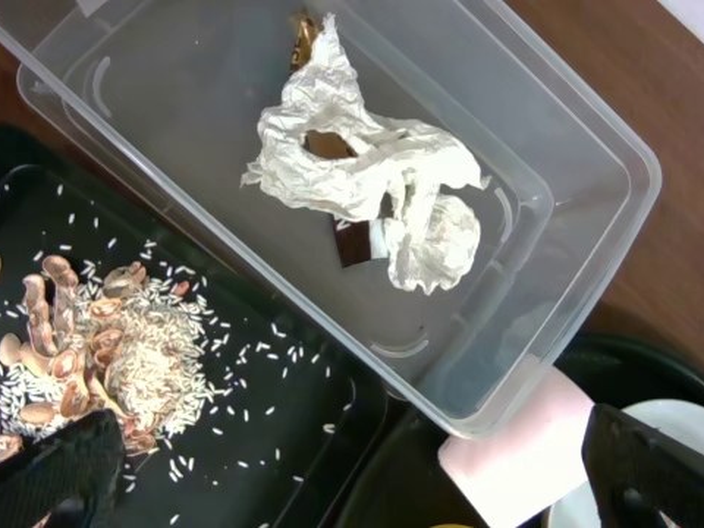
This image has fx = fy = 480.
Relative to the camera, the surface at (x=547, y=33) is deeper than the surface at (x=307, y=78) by 3.5 inches.
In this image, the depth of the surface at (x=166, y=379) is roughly 11.0 inches.
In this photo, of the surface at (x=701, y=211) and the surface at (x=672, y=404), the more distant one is the surface at (x=701, y=211).
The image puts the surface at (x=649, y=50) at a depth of 15.8 inches.
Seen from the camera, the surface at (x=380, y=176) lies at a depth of 10.6 inches.
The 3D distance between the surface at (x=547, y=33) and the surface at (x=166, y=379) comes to 15.1 inches.
